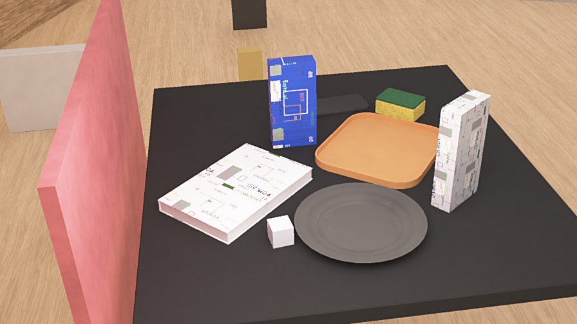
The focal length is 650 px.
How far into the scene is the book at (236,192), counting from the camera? 1109 millimeters
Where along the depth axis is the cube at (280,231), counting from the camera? 1002 millimeters
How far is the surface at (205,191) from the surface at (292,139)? 234 millimeters
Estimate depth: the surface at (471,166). 1079 millimeters
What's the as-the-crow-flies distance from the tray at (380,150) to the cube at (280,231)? 337 millimeters
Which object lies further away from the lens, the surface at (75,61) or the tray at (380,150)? the surface at (75,61)
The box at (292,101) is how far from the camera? 1225 millimeters
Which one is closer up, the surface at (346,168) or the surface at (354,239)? the surface at (354,239)
